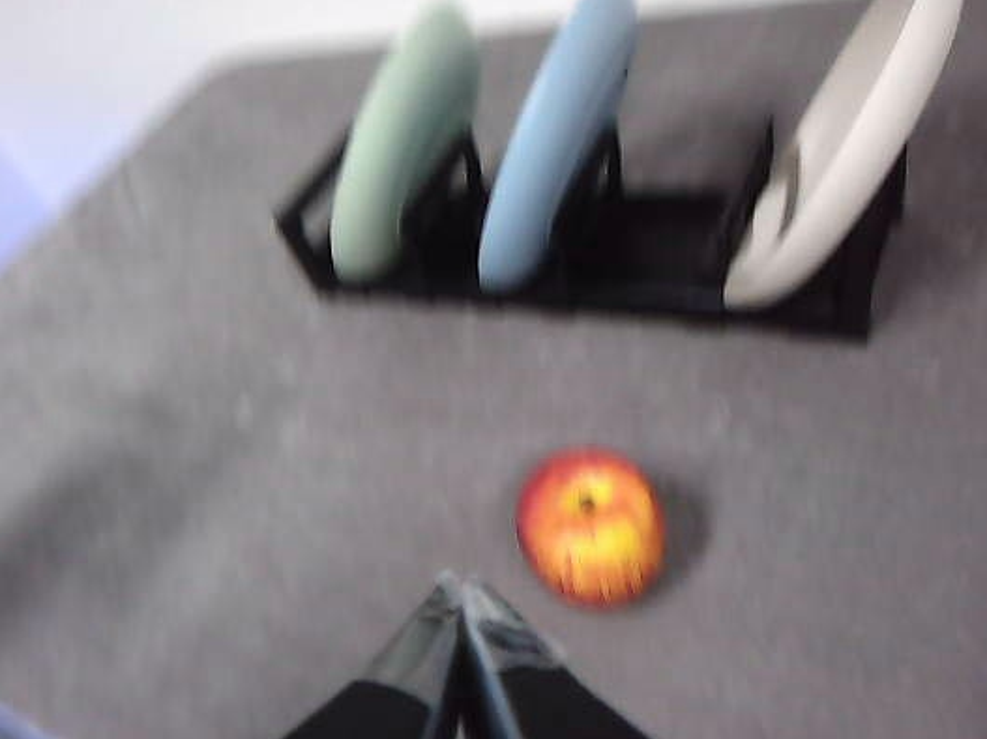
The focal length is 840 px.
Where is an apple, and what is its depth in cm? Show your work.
Pixel: (590, 522)
Edge pixels: (590, 449), (590, 605)
Apparent size = 605 - 449 = 156 px
Actual size ~ 7.4 cm
Depth = focal length * actual size / apparent size = 840 * 7.4 / 156 = 39.8 cm
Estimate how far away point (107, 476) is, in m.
0.613
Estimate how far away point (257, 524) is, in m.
0.535
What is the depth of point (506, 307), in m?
0.587
